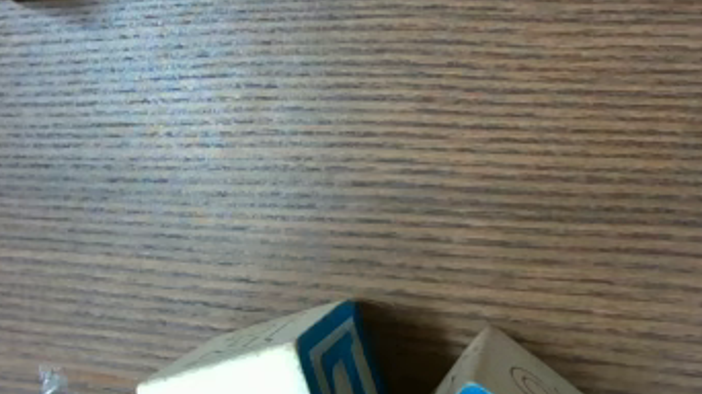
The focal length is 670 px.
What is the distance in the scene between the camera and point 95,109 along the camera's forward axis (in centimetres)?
14.2

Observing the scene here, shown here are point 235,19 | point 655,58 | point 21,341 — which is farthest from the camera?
point 21,341

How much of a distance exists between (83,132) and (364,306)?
70 millimetres

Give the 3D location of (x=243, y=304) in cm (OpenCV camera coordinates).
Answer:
(-2.2, 2.2, 13.6)

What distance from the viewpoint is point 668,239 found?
110 mm

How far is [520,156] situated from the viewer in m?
0.117

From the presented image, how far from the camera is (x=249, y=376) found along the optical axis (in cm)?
10.3

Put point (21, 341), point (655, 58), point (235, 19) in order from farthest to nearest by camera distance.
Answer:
1. point (21, 341)
2. point (235, 19)
3. point (655, 58)

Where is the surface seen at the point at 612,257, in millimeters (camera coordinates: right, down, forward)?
(46, 11, 114)

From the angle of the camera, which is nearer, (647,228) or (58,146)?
(647,228)

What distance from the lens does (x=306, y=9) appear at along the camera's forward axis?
0.126 metres

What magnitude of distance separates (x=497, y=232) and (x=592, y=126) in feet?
0.082

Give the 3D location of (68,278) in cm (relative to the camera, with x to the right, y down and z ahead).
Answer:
(-6.1, 1.8, 14.9)

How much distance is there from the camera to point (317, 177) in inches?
5.07

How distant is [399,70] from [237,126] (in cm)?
3.4

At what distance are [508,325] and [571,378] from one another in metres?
0.015

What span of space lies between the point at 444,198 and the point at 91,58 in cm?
7.9

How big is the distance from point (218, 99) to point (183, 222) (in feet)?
0.086

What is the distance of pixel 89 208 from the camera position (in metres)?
0.145

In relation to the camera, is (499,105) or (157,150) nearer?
(499,105)

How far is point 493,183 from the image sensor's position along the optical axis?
119 mm

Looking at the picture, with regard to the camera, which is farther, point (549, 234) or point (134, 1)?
point (134, 1)

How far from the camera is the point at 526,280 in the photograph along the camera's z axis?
118 millimetres
